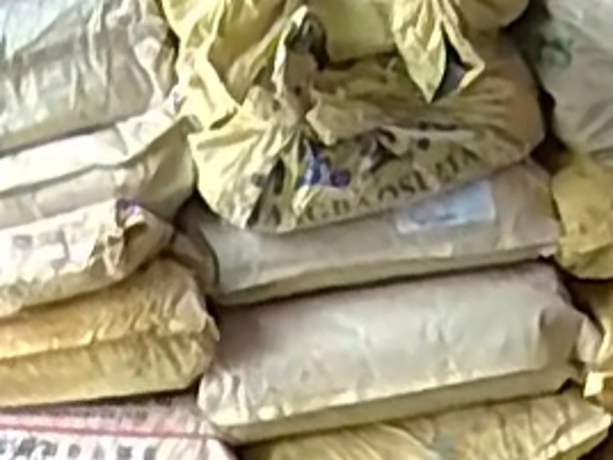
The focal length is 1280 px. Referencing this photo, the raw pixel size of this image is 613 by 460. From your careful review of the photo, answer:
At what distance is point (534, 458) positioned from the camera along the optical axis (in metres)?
1.323

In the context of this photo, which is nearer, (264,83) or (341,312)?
(264,83)

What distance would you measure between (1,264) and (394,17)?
0.449 m

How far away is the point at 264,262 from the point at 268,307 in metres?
0.073

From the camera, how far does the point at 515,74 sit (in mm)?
1275

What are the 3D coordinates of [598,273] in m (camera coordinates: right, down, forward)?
(0.310, 0.046, 1.356)

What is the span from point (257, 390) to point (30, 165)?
32.3cm

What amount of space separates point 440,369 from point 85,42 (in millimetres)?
492

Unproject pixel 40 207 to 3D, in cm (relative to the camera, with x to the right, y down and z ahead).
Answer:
(-26.6, -2.3, 127.8)

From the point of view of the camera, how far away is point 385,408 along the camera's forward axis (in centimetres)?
133.7

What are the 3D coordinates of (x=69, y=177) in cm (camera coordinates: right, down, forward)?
(-24.0, -5.3, 129.4)

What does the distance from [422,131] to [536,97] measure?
0.135 meters

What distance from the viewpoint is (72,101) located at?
1304 millimetres

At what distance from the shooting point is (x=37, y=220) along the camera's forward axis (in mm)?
1268

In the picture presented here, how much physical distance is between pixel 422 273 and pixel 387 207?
0.096 metres

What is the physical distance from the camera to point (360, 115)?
1177 mm

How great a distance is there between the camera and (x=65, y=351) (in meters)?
1.268

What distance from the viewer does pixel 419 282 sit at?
4.414ft

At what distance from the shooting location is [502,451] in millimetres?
1326
